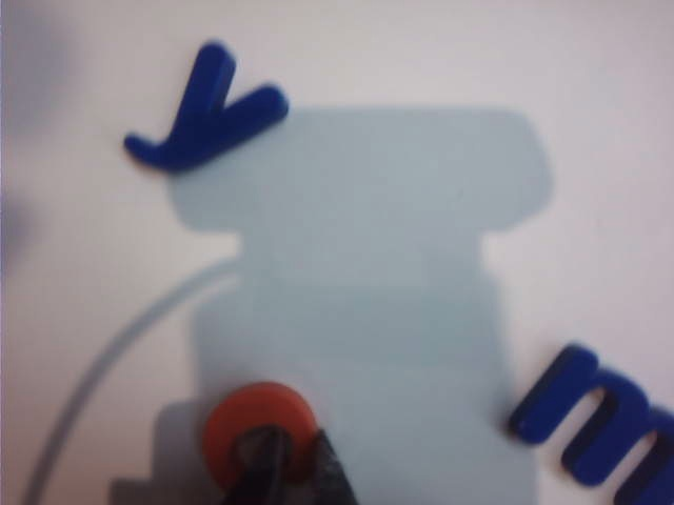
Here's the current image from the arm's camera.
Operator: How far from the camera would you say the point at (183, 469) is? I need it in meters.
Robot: 0.101
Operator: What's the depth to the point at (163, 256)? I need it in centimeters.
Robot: 10.0
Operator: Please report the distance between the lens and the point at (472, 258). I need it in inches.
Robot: 3.8
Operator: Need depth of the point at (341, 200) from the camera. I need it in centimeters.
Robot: 9.8
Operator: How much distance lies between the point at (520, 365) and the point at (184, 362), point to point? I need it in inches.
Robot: 2.7
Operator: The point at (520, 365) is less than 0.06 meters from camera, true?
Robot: No
